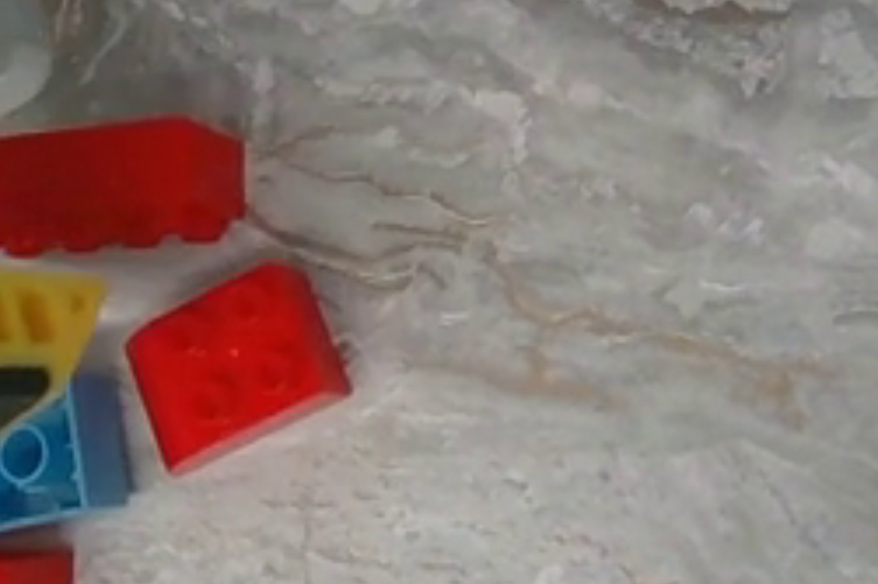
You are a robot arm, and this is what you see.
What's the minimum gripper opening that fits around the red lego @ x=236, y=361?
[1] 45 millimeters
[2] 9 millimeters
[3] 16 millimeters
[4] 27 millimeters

1

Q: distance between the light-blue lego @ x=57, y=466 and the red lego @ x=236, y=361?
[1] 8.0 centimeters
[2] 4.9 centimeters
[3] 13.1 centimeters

2

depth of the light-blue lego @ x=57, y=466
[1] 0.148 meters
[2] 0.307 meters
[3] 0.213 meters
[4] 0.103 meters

2

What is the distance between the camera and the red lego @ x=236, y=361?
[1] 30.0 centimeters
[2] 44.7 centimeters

1

